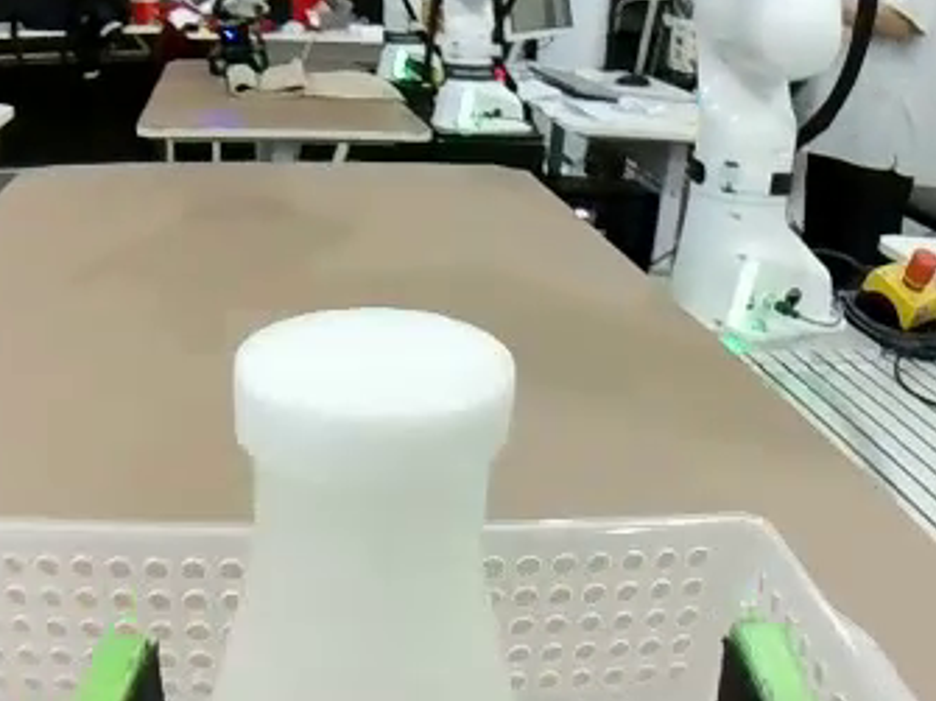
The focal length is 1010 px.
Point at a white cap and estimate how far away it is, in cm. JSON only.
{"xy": [359, 389], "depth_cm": 16.8}
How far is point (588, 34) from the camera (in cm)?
373.6
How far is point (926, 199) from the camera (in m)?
2.939
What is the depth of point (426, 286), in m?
0.774
